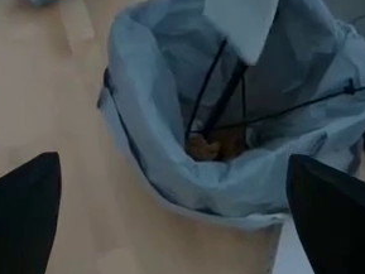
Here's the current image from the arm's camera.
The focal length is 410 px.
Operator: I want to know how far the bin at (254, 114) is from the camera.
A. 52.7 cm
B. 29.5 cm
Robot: A.
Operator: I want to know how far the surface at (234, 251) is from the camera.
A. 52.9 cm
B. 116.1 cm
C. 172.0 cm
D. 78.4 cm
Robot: A.
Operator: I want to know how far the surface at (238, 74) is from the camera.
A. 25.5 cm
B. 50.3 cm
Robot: B.
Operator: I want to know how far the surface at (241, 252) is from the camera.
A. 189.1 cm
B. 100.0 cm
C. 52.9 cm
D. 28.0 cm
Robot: C.
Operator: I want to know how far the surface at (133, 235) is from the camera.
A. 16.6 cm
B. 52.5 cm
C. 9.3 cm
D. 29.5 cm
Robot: B.
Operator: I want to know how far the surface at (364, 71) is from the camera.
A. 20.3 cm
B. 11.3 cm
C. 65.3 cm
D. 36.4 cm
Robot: D.
